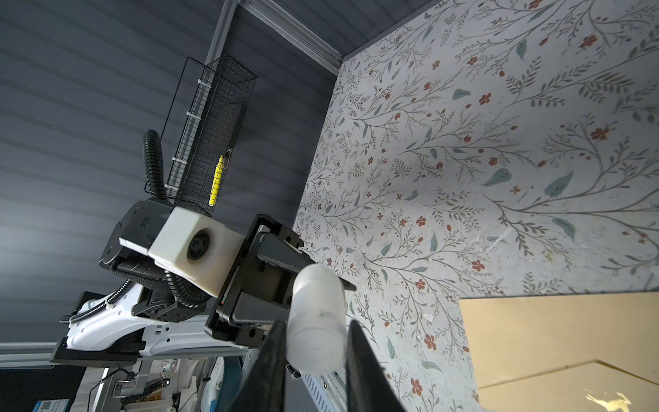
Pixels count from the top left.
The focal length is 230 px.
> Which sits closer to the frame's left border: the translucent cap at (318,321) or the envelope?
the translucent cap
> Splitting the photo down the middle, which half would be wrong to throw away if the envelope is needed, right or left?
right
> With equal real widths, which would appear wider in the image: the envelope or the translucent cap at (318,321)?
the translucent cap
